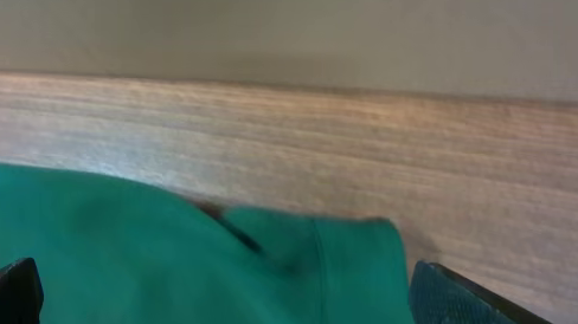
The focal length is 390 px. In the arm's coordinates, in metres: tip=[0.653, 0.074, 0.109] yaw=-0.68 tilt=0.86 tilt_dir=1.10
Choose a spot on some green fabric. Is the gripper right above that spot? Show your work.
Green fabric: at (162, 282)
Spot straight below the gripper: (285, 291)
Offset right in the image ≈ -0.068 m
Offset up in the image ≈ 0.005 m
Image right, in the arm's axes = (cos(yaw), sin(yaw)) = (cos(-0.68), sin(-0.68)) = (0.778, -0.629)
Image up, in the arm's axes = (-sin(yaw), cos(yaw)) = (0.629, 0.778)
Move = offset right × image right + offset up × image up = -0.068 × (0.778, -0.629) + 0.005 × (0.629, 0.778) = (-0.050, 0.047) m
New position = tip + move = (0.653, 0.074) + (-0.050, 0.047) = (0.603, 0.121) m
Length of the move = √((-0.050)² + 0.047²) = 0.069 m
Lined up (within 0.02 m)? 0.069 ≥ 0.02, so no
